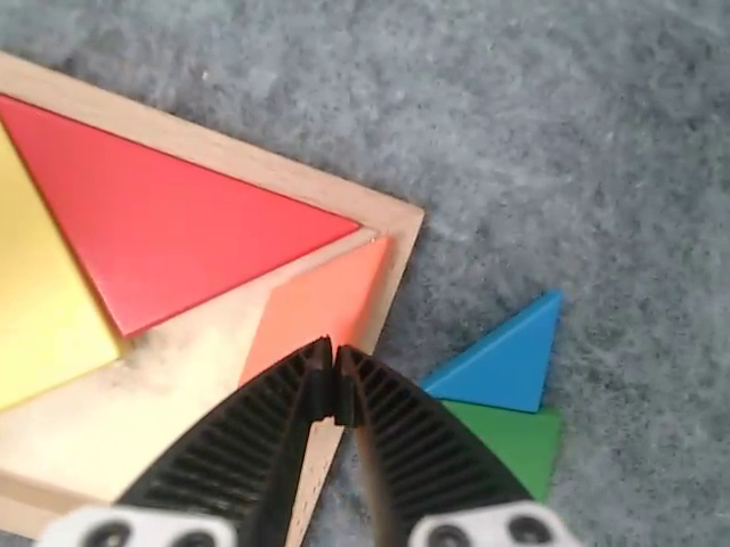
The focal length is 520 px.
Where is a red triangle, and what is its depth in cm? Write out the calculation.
Location: (165, 233)
Edges: (118, 329), (179, 159)
Size in the image = sqrt((179 - 118)**2 + (329 - 159)**2) = 181 px
True size ~ 4.7 cm
Depth = focal length * true size / size in the image = 520 * 4.7 / 181 = 13.5 cm
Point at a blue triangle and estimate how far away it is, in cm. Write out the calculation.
Location: (500, 370)
Edges: (487, 334), (539, 407)
Size in the image = sqrt((539 - 487)**2 + (407 - 334)**2) = 90 px
True size ~ 2.5 cm
Depth = focal length * true size / size in the image = 520 * 2.5 / 90 = 14.4 cm
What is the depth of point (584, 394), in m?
0.153
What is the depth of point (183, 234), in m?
0.133
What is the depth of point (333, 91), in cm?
14.1
